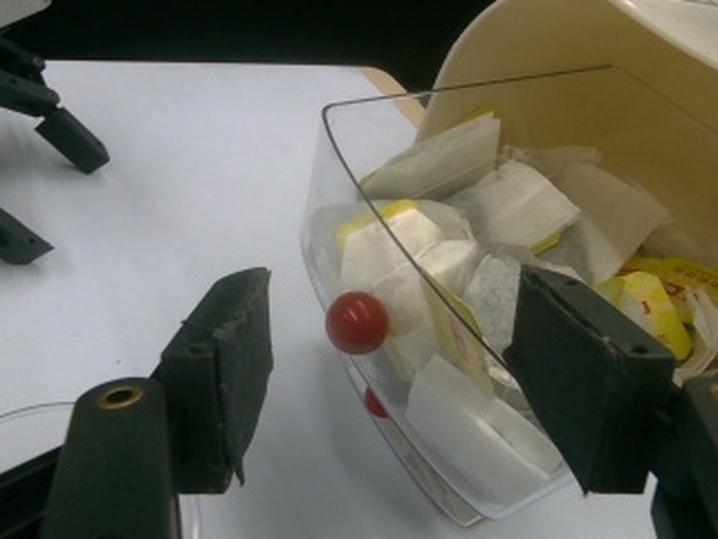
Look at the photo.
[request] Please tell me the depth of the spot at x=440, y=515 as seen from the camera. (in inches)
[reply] about 9 in
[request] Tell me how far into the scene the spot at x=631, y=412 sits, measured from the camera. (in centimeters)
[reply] about 7 cm
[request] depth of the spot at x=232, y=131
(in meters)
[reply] about 0.40 m
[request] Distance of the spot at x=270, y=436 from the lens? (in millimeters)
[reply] about 238 mm
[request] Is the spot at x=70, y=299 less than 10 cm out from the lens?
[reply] nope
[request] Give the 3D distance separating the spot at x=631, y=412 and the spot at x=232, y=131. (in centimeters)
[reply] about 39 cm
